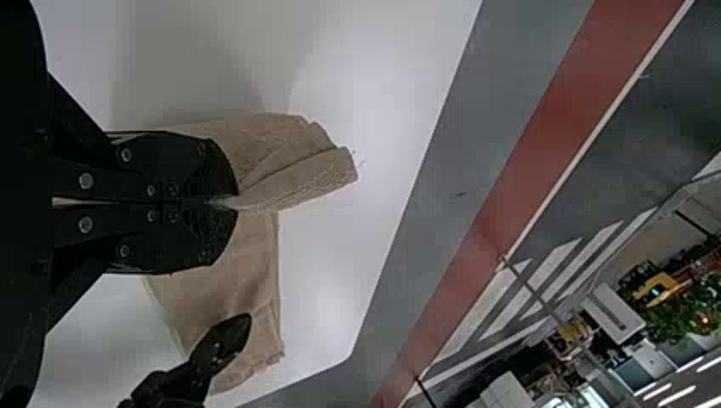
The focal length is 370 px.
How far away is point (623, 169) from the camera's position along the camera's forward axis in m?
3.588

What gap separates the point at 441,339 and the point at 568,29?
151.37 inches

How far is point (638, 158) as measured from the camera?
3595mm

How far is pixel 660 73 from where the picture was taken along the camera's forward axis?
2.583m

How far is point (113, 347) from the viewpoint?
1.744ft

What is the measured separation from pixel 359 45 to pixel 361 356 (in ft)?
12.138

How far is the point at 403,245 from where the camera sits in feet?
8.324

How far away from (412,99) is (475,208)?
2309mm

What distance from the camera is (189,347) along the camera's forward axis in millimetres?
567

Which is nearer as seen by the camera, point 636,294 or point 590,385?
point 636,294

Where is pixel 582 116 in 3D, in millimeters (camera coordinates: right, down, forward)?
(1503, -584, 2478)

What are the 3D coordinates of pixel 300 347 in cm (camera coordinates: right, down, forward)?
(-13.7, 32.8, 82.8)

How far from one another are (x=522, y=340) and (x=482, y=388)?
160.1 cm

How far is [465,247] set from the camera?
3043 mm

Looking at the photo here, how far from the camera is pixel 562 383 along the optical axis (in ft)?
28.539

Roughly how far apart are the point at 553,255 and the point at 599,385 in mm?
6776

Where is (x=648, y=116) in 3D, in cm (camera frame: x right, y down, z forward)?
(236.6, -70.8, 299.4)

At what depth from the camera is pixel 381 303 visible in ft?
9.955

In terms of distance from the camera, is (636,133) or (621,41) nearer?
(621,41)

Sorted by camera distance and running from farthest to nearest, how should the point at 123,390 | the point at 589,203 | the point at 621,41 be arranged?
the point at 589,203
the point at 621,41
the point at 123,390

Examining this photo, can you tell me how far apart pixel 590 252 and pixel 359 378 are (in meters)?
3.692

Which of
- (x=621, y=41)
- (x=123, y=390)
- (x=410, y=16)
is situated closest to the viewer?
(x=410, y=16)

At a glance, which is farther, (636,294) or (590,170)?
(636,294)
